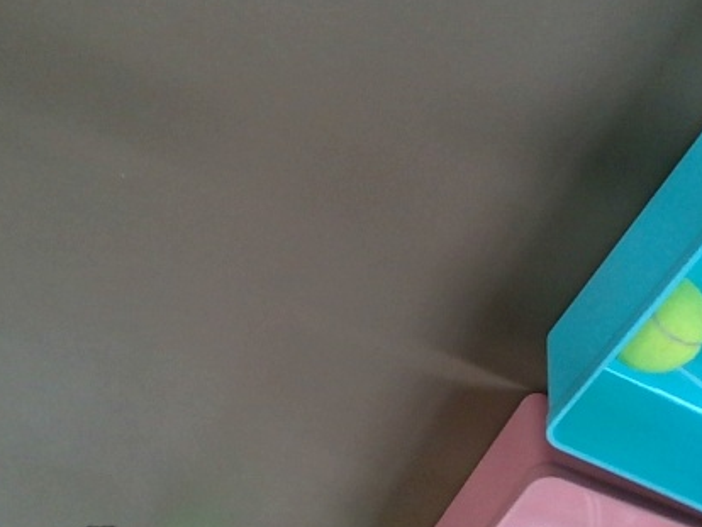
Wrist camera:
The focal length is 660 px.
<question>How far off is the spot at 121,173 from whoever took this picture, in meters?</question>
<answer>0.456 m.</answer>
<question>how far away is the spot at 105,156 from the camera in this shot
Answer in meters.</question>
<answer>0.452 m.</answer>
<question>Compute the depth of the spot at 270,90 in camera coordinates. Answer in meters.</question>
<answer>0.417 m.</answer>
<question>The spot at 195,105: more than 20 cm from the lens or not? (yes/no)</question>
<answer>Yes.</answer>
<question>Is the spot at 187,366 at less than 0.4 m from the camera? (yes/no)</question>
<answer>No.</answer>
